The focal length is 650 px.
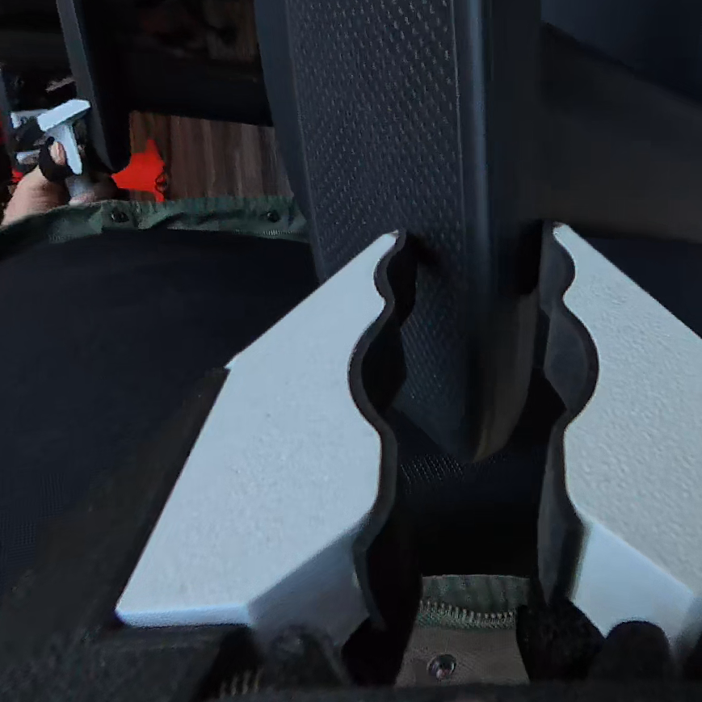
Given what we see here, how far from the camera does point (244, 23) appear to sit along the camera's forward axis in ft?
7.156

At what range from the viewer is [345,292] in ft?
0.364

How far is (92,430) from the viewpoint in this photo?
18.43 inches

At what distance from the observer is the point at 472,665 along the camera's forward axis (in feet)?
0.931

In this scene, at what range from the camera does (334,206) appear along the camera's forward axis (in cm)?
19.2

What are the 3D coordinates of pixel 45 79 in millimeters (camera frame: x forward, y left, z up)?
(756, 317, 299)

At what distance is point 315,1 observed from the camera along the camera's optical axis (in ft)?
0.534

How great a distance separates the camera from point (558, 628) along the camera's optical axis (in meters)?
0.281

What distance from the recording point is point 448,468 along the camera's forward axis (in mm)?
356

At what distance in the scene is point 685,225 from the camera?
188 mm
